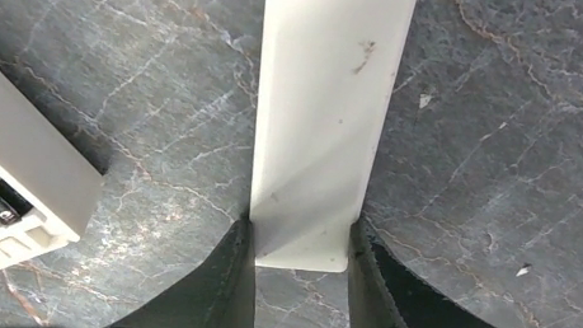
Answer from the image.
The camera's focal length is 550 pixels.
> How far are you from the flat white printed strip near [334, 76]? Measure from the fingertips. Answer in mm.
Estimated at 50 millimeters.
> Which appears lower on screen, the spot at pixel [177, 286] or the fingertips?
The spot at pixel [177, 286] is lower in the image.
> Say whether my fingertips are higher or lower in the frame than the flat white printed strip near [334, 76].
The fingertips are lower in the frame.
